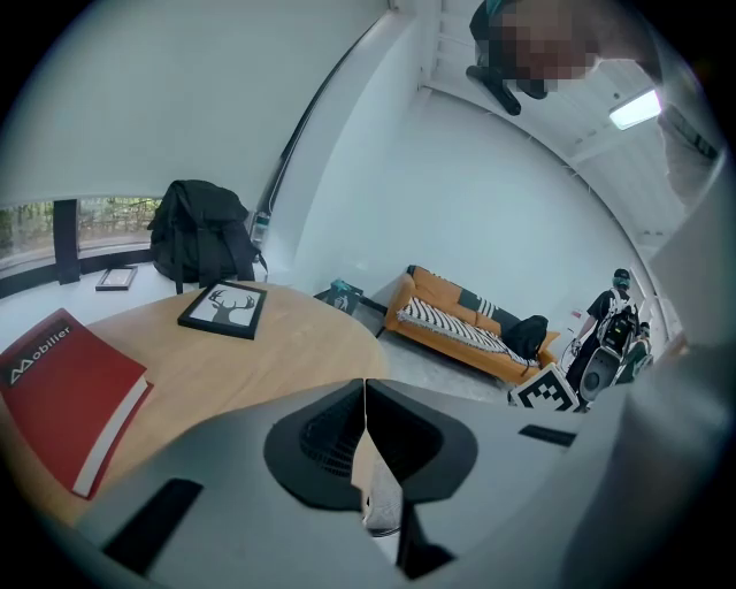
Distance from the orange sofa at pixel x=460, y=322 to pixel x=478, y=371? About 611 millimetres.
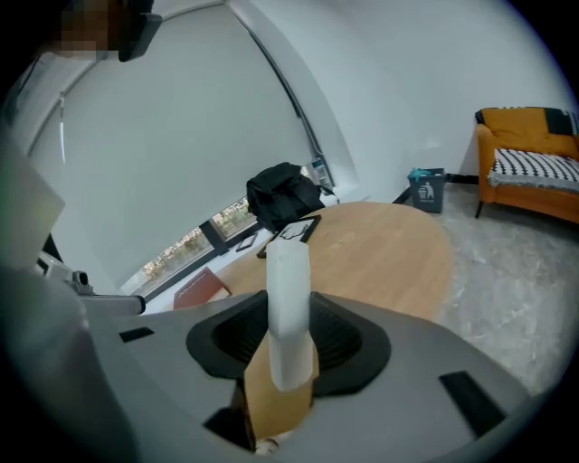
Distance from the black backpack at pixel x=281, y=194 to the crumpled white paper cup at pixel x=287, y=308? About 629 millimetres.
